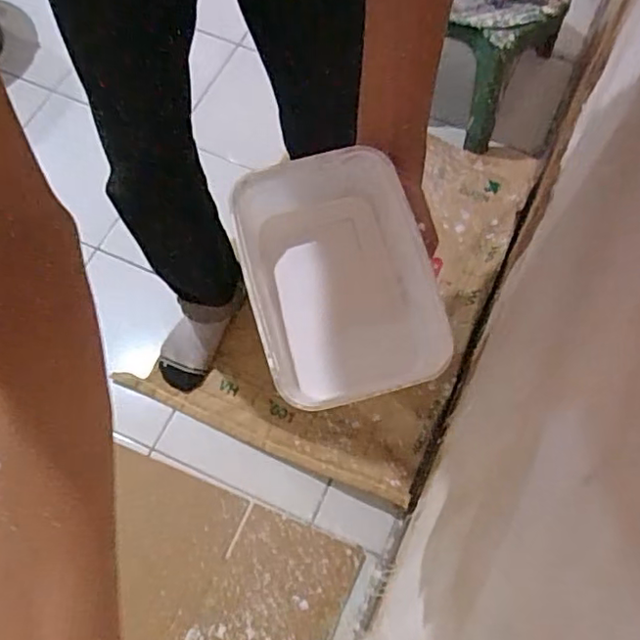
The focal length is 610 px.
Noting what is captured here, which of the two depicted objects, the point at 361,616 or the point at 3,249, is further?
the point at 361,616

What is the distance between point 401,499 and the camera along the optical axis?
96.5 centimetres

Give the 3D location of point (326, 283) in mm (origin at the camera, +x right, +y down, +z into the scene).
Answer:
(5, -27, 452)

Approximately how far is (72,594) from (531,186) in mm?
1206

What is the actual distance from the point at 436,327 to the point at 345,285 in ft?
0.260

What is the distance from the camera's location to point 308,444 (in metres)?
1.029

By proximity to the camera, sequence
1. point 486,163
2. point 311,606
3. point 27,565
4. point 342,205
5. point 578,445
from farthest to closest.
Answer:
point 486,163 → point 311,606 → point 342,205 → point 578,445 → point 27,565

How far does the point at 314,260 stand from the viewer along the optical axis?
1.501ft

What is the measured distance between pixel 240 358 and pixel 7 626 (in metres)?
0.915

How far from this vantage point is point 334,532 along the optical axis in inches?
39.03

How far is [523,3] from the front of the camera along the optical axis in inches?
46.99

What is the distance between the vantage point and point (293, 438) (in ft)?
3.424

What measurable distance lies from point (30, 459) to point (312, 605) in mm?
834

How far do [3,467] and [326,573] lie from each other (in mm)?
842

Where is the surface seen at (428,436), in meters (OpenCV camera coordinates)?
(0.188, 0.203, 1.039)

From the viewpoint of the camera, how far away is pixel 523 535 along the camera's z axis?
35.9cm

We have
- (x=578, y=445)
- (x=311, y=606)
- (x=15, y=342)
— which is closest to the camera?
(x=15, y=342)

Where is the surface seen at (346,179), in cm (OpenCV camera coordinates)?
(1.9, -9.9, 43.7)

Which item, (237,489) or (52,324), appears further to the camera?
(237,489)

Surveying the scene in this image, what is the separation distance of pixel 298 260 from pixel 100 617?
0.301 meters

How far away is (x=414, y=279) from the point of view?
0.423 metres

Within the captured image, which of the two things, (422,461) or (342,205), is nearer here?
(342,205)

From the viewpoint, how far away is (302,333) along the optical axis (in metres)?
0.437
